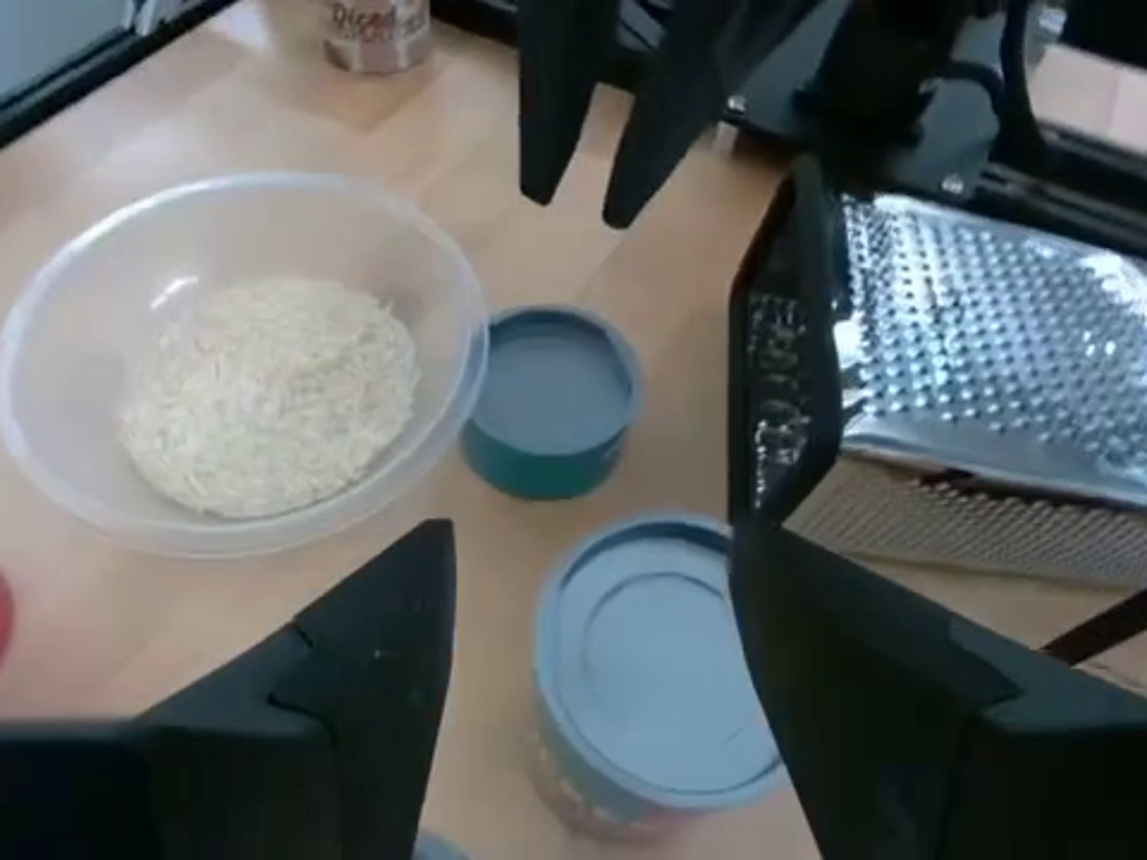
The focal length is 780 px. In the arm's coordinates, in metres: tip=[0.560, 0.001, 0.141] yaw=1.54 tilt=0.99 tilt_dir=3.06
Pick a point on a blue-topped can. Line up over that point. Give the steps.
Blue-topped can: pixel (557, 407)
Spot straight below the gripper: (558, 703)
Error right in the image ≈ 0.007 m
Error up in the image ≈ 0.112 m
Image right, in the arm's axes = (cos(yaw), sin(yaw)) = (cos(1.54), sin(1.54)) = (0.031, 1.000)
Image up, in the arm's axes = (-sin(yaw), cos(yaw)) = (-1.000, 0.031)
Move = error right × image right + error up × image up = 0.007 × (0.031, 1.000) + 0.112 × (-1.000, 0.031) = (-0.112, 0.010) m
New position = tip + move = (0.560, 0.001) + (-0.112, 0.010) = (0.448, 0.011) m
Distance to move = √((-0.112)² + 0.010²) = 0.112 m
Lined up before moving (within 0.02 m)? 0.112 ≥ 0.02, so no
